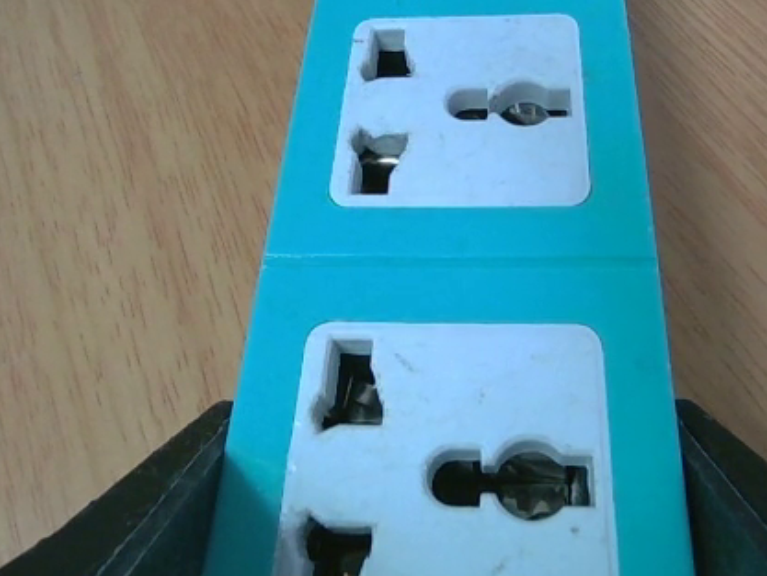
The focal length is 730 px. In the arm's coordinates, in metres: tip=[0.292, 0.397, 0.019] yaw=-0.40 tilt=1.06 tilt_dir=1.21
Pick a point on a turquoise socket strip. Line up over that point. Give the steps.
Turquoise socket strip: pixel (580, 264)
Going straight down, the gripper lands at: (450, 442)
Error right in the image ≈ 0.017 m
Error up in the image ≈ 0.015 m
Image right, in the arm's axes = (cos(yaw), sin(yaw)) = (cos(-0.40), sin(-0.40)) = (0.921, -0.389)
Image up, in the arm's axes = (-sin(yaw), cos(yaw)) = (0.389, 0.921)
Move = error right × image right + error up × image up = 0.017 × (0.921, -0.389) + 0.015 × (0.389, 0.921) = (0.021, 0.007) m
New position = tip + move = (0.292, 0.397) + (0.021, 0.007) = (0.313, 0.404) m
Distance to move = √(0.021² + 0.007²) = 0.022 m
Lined up before the move (within 0.02 m)? 0.022 ≥ 0.02, so no
